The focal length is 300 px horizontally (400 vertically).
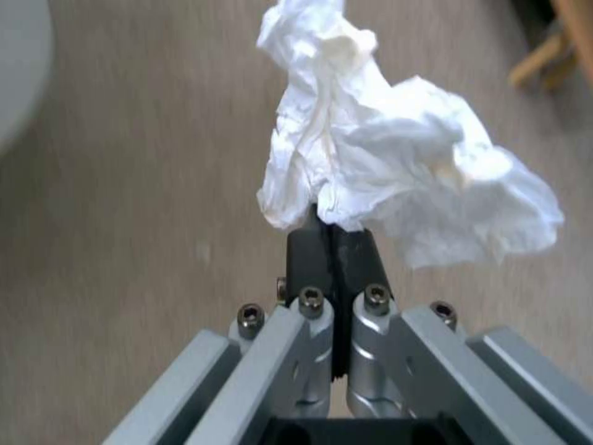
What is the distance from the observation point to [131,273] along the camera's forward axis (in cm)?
35.0

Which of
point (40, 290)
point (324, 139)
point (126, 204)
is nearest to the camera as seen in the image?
point (324, 139)

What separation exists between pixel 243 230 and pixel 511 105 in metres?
0.74

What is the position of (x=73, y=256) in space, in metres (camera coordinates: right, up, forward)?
(-0.248, -0.029, 0.332)

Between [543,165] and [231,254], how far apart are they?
0.80 metres

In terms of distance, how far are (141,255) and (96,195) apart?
75mm

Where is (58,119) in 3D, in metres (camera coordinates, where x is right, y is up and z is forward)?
(-0.285, 0.092, 0.357)

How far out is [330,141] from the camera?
0.12 meters

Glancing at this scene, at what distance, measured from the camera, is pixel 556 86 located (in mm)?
868

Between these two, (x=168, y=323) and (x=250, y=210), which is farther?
(x=250, y=210)

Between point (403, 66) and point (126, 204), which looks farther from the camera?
point (403, 66)

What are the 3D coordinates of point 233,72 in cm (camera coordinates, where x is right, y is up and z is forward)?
(-9.8, 17.4, 46.2)

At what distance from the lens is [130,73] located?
0.40 metres

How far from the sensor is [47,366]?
0.998ft

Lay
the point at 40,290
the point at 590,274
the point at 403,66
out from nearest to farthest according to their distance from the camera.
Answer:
the point at 40,290
the point at 403,66
the point at 590,274

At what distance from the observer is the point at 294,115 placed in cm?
12.4

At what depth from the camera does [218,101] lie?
1.448 ft

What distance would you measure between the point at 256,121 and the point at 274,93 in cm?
5.4

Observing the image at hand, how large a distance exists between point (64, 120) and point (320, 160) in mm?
379

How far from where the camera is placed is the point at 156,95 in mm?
408

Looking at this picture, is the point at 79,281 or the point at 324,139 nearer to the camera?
the point at 324,139

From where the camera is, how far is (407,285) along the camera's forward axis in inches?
19.73

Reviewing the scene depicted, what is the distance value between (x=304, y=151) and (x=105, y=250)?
317mm
